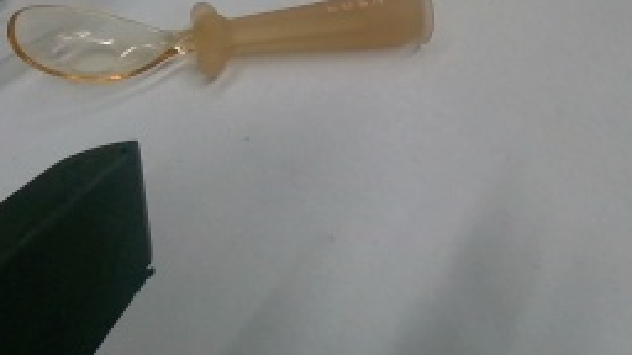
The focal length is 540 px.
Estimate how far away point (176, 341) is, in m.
0.124
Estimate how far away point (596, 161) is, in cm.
17.6
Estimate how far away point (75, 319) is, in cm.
6.6
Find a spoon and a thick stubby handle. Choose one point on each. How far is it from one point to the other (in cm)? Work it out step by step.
Spoon: at (80, 43), depth ≈ 17.2 cm
Thick stubby handle: at (386, 18), depth ≈ 18.5 cm
Offset across the image ≈ 10.0 cm
Depth offset = 18.5 - 17.2 = 1.3 cm
Total distance = √(offset across the image² + depth offset²) = √(10.0² + 1.3²) = 10.1 cm
